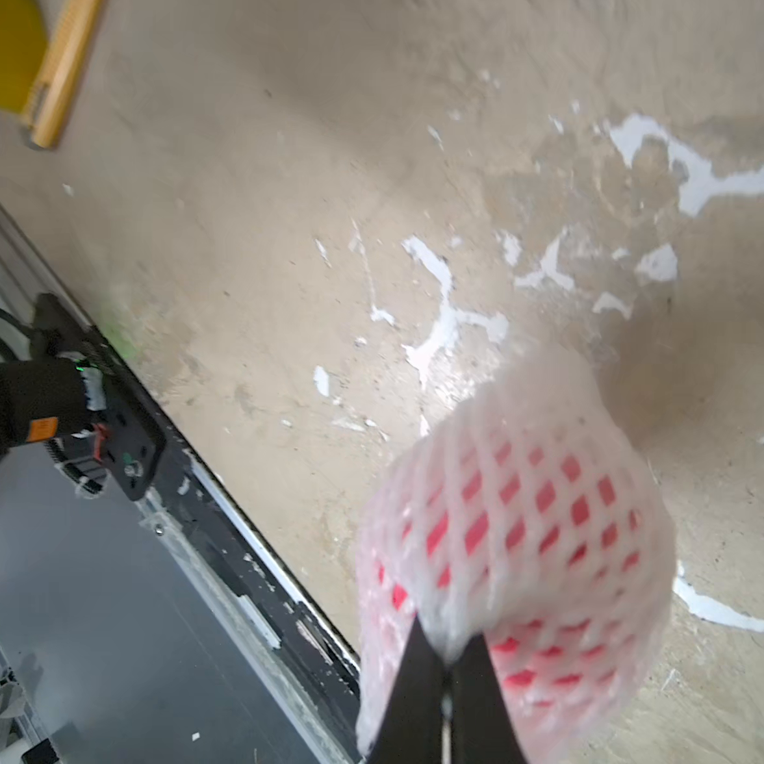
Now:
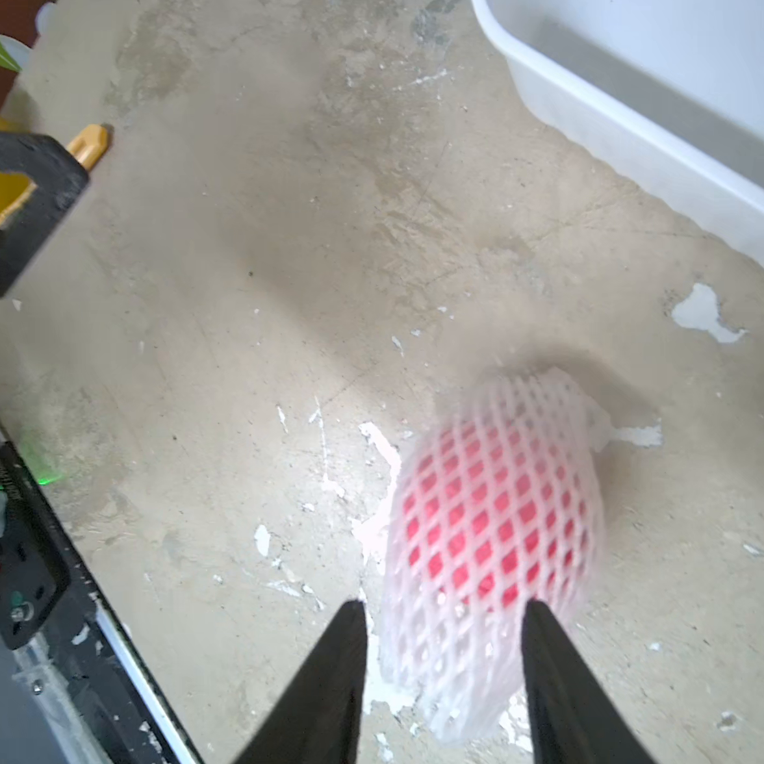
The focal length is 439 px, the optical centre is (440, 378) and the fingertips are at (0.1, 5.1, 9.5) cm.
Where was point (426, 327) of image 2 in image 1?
[466, 105]
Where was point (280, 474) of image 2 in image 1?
[329, 312]
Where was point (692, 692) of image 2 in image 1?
out of view
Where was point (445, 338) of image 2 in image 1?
[491, 112]
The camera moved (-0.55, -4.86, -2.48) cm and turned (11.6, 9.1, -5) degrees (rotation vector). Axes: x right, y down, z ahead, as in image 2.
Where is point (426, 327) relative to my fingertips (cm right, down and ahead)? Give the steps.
In image 1: (466, 105)
Lens distortion: small, but non-square pixels can throw off triangulation
Depth ≈ 24.9 cm
Right of the camera ≈ -0.8 cm
Down from the camera ≈ -2.7 cm
Offset = (right, down, depth) − fingertips = (-0.8, -2.7, 24.9) − (0.1, 5.1, 9.5) = (-0.9, -7.8, 15.4) cm
Between the fingers? no
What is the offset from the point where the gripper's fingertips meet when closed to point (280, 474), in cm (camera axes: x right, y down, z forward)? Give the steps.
In image 1: (329, 312)
Lens distortion: small, but non-square pixels can throw off triangulation
Depth ≈ 27.4 cm
Right of the camera ≈ -10.0 cm
Down from the camera ≈ 5.6 cm
Offset = (right, down, depth) − fingertips = (-10.0, 5.6, 27.4) − (0.1, 5.1, 9.5) = (-10.1, 0.5, 17.9) cm
Between the fingers? no
